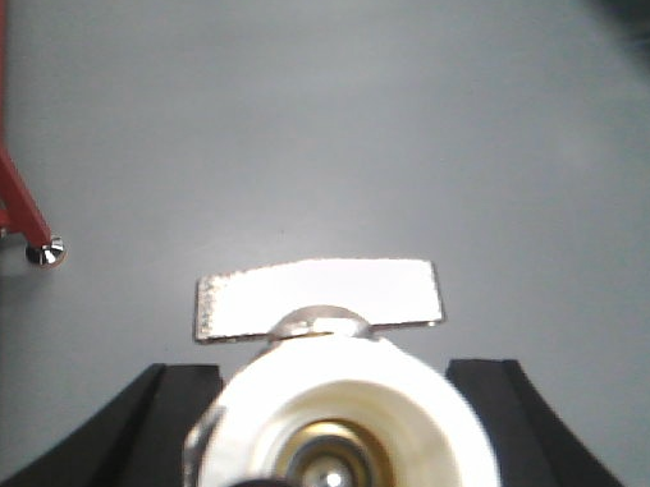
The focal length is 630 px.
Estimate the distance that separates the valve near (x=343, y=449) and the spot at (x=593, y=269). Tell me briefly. Close to 4.6 feet.
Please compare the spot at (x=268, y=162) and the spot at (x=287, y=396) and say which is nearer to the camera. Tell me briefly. Closer: the spot at (x=287, y=396)
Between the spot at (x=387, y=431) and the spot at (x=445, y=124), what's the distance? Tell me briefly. Around 5.0 feet, point to point.
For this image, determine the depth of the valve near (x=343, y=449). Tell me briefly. Roughly 0.4 feet from the viewpoint.
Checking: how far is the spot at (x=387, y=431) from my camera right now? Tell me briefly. Estimated at 0.3 feet.
